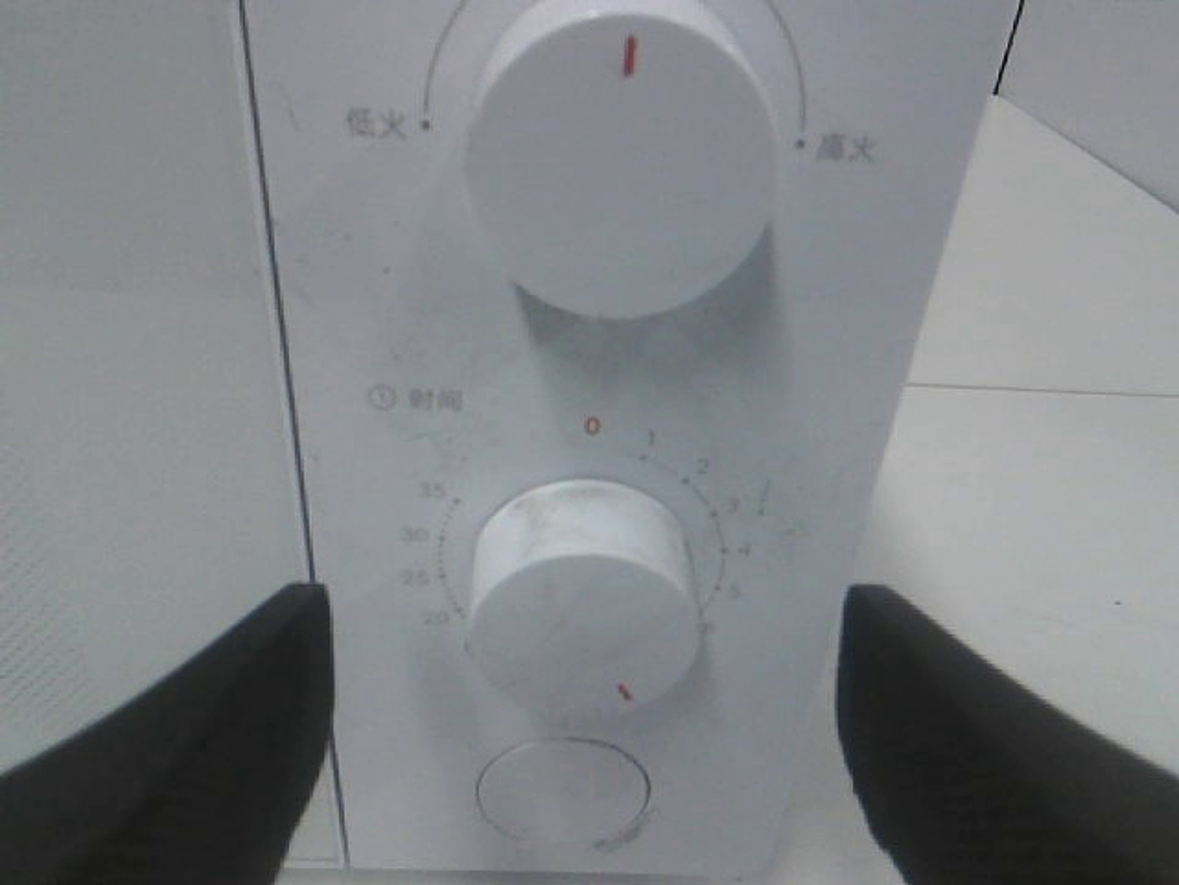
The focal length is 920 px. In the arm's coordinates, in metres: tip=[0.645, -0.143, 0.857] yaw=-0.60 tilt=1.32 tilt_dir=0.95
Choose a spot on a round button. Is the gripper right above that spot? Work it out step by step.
Round button: at (562, 793)
Where the gripper would land: below the picture
Offset right in the picture: about 0.003 m
Offset up in the picture: about 0.030 m
Picture right, in the arm's axes = (cos(yaw), sin(yaw)) = (cos(-0.60), sin(-0.60)) = (0.825, -0.565)
Picture up, in the arm's axes = (-sin(yaw), cos(yaw)) = (0.565, 0.825)
Move = offset right * picture right + offset up * picture up = 0.003 * (0.825, -0.565) + 0.030 * (0.565, 0.825) = (0.019, 0.023) m
Goal = tip + move = (0.645, -0.143) + (0.019, 0.023) = (0.664, -0.120) m
Distance to move = sqrt(0.019^2 + 0.023^2) = 0.030 m
Lined up (within 0.02 m)? 0.030 >= 0.02, so no
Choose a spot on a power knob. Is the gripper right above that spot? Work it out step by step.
Power knob: at (625, 159)
Where the gripper would land: below the picture
Offset right in the picture: about 0.000 m
Offset up in the picture: about 0.022 m
Picture right, in the arm's axes = (cos(yaw), sin(yaw)) = (cos(-0.60), sin(-0.60)) = (0.825, -0.565)
Picture up, in the arm's axes = (-sin(yaw), cos(yaw)) = (0.565, 0.825)
Move = offset right * picture right + offset up * picture up = 0.000 * (0.825, -0.565) + 0.022 * (0.565, 0.825) = (0.012, 0.018) m
Goal = tip + move = (0.645, -0.143) + (0.012, 0.018) = (0.657, -0.125) m
Distance to move = sqrt(0.012^2 + 0.018^2) = 0.022 m
Lined up (within 0.02 m)? 0.022 >= 0.02, so no
